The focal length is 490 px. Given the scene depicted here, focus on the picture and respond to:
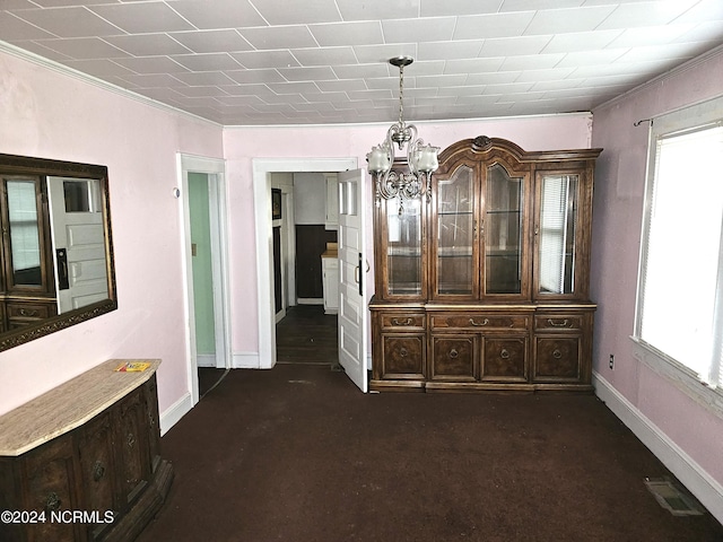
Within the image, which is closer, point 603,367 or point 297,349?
point 603,367

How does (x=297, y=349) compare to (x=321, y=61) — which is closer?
(x=321, y=61)

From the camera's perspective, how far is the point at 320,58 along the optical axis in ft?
8.68

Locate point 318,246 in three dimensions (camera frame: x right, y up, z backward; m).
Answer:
(-0.69, 0.38, -7.77)

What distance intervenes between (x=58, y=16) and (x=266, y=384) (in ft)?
11.5

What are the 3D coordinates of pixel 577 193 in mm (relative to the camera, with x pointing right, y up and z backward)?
(1872, 670, -4266)

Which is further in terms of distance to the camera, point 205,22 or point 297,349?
point 297,349

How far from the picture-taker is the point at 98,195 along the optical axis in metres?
3.03

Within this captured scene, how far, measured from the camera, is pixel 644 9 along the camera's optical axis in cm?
207

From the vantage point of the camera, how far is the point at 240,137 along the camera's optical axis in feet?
16.2

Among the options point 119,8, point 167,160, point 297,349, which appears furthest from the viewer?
point 297,349

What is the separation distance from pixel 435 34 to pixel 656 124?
6.34 feet

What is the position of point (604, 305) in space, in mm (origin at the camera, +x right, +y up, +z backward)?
(2083, -295, -4219)

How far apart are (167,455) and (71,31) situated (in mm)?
2678

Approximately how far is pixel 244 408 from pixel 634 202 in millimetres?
3529

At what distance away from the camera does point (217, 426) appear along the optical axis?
12.8 ft

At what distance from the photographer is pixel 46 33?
2.20 m

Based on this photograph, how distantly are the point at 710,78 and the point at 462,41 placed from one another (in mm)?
1513

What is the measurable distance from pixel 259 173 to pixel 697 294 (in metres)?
3.82

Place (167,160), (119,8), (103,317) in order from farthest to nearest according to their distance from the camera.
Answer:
1. (167,160)
2. (103,317)
3. (119,8)

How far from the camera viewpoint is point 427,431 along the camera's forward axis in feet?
12.4

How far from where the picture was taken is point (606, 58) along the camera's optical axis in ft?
9.11

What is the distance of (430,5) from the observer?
6.49ft
